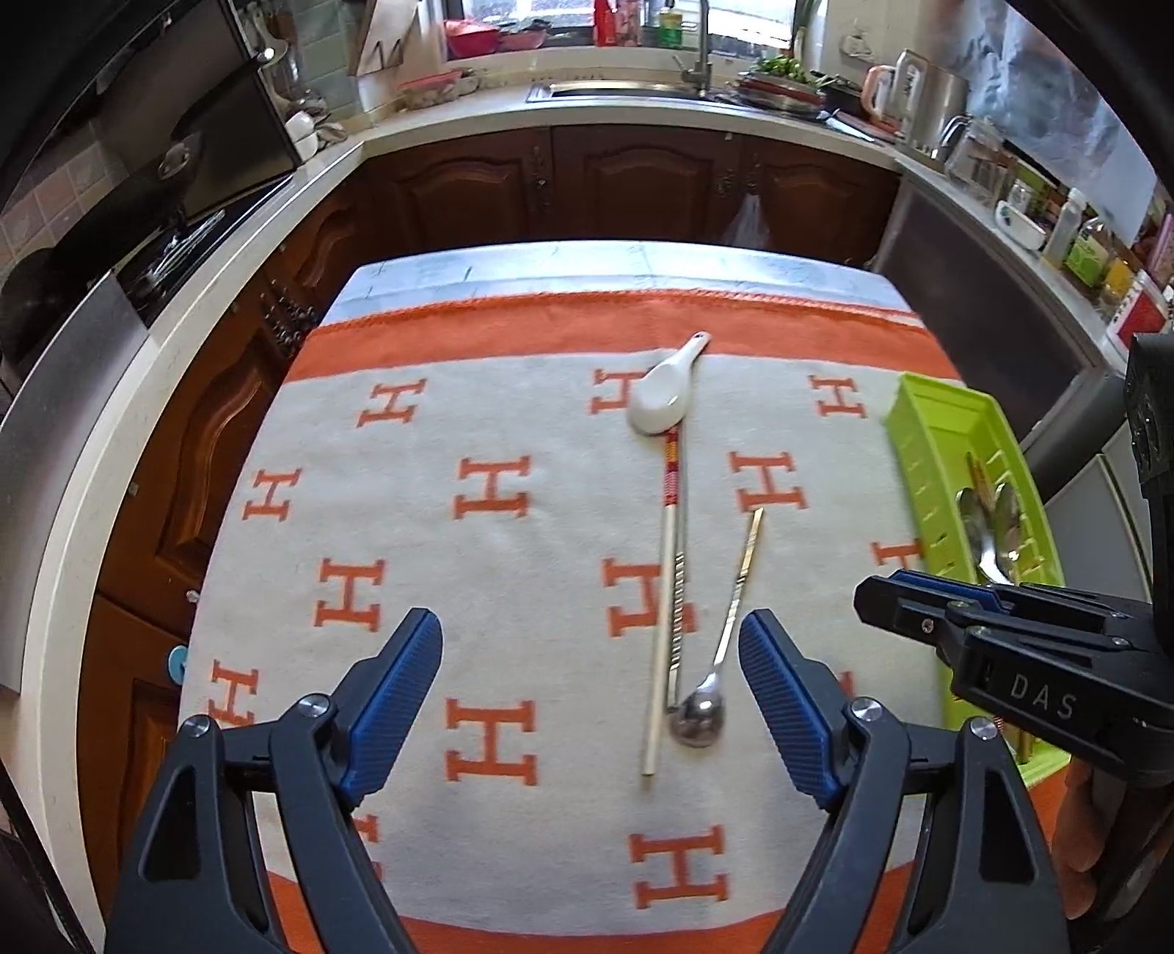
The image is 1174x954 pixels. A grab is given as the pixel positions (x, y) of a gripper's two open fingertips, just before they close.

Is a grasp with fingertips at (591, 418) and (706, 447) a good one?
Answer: No

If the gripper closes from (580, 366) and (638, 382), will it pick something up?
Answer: No

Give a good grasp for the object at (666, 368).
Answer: [[644, 367], [704, 382]]

